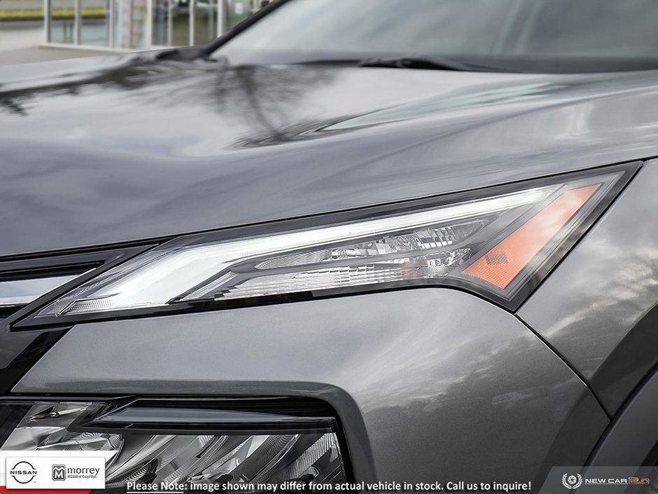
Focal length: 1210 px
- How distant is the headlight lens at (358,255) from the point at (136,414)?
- Around 0.27 m.
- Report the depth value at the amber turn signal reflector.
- Around 1.21 m.
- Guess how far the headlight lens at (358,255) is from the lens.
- I'd estimate 1.20 m.
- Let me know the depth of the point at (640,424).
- Roughly 1.23 m.
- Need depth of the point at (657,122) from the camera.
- About 1.28 m from the camera.
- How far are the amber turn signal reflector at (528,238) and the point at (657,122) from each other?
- Roughly 0.20 m in a straight line.
